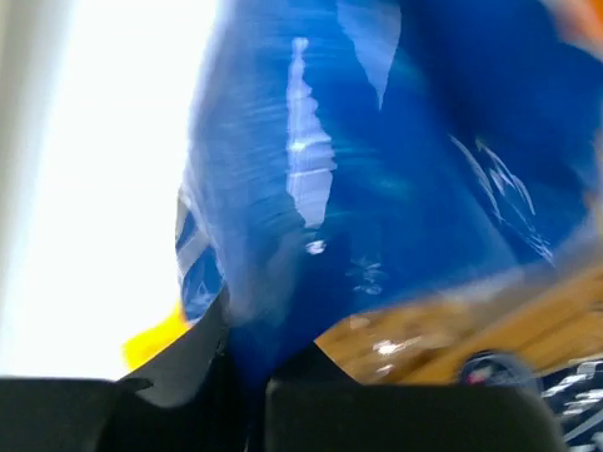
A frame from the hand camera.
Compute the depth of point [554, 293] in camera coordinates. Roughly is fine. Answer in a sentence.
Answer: The camera is 22 centimetres from point [554, 293].
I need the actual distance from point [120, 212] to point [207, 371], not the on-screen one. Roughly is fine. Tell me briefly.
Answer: approx 28 centimetres
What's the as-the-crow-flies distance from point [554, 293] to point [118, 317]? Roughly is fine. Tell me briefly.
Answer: roughly 27 centimetres
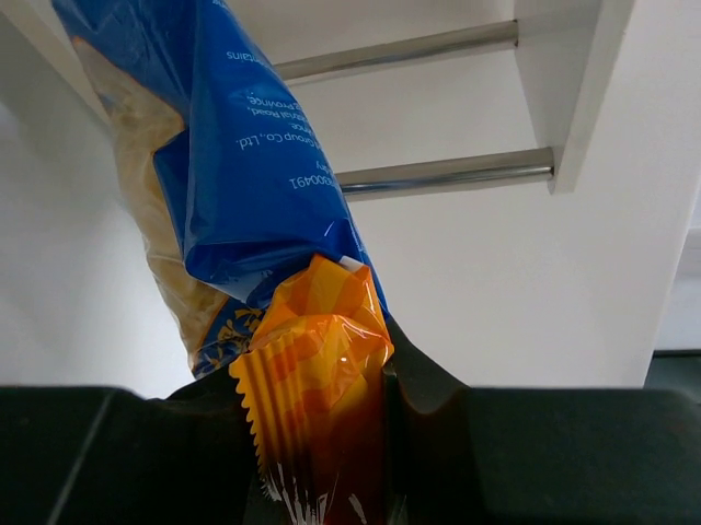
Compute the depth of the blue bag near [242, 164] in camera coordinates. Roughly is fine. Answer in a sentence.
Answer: The camera is 11 centimetres from the blue bag near [242, 164].
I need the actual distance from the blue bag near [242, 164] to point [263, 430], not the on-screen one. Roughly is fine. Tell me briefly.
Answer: approx 7 centimetres
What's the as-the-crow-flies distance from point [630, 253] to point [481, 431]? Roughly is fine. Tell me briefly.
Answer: roughly 65 centimetres
